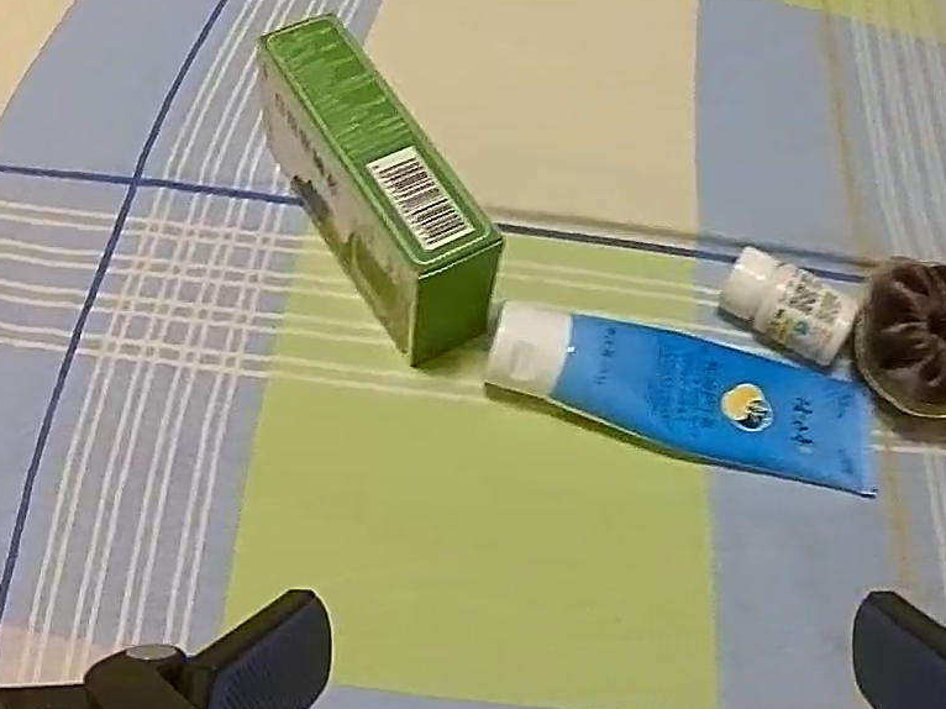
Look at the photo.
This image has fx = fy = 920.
Input: For someone facing the lens head-on, which arm, left or right, could reach the dark scrunchie without crossing their body?
Output: left
Input: Suppose the camera faces due south. Is the small white bottle at (787, 304) on the east or west side of the dark scrunchie?
Output: east
Input: Before grasping, the arm should get the small white bottle at (787, 304) into the image centre. Should the camera yaw left or right?
Output: right
